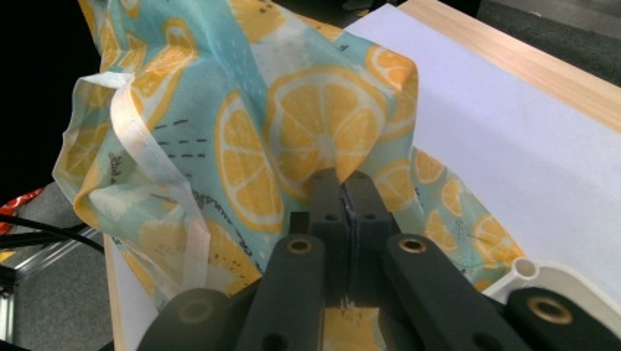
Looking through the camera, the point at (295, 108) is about 4.6in away.
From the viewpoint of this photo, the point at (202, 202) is 4.2in away.
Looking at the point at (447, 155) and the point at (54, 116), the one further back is the point at (54, 116).
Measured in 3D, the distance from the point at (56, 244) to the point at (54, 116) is 22.2in.
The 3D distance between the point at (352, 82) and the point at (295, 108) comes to 0.9in.
